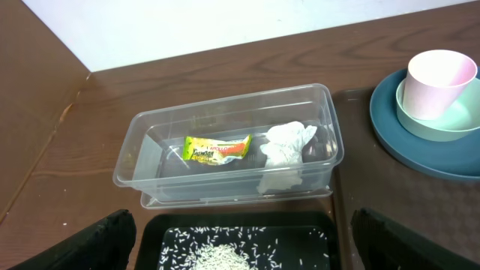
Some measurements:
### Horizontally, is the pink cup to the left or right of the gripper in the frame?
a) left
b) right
b)

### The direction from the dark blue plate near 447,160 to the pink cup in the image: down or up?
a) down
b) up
b)

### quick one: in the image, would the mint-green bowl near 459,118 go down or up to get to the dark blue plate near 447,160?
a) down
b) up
a)

